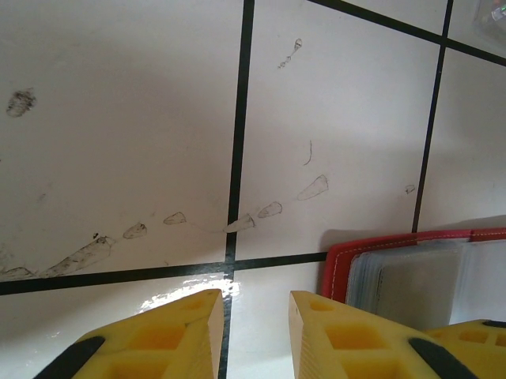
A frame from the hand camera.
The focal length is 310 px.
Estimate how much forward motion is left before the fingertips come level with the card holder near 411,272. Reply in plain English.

Along the gripper's pointing direction, the card holder near 411,272 lies ahead of the fingertips by 4.2cm.

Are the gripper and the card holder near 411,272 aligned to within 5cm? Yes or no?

no

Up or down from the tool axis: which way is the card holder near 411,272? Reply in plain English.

For pointing at the card holder near 411,272, the required vertical shift in the gripper's frame is down.

